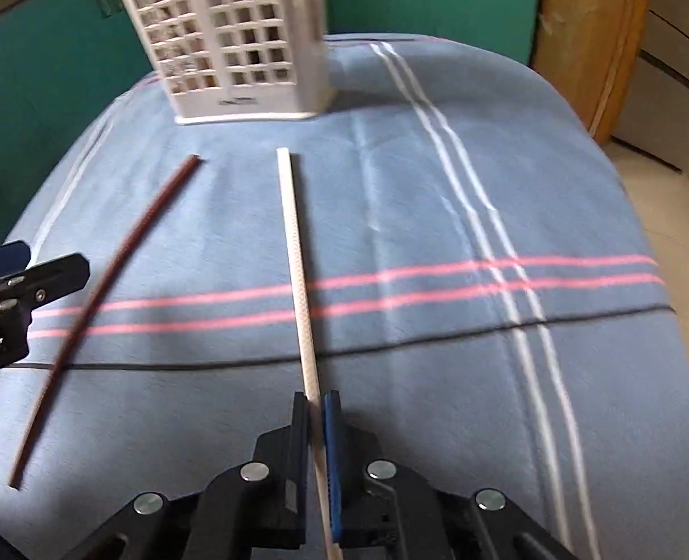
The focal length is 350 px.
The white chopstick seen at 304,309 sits 152mm from the camera.
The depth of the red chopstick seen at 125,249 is 182mm.
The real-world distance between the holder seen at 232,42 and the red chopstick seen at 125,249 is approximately 164mm.
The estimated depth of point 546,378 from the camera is 129mm.
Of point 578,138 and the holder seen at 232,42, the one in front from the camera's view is the holder seen at 232,42.
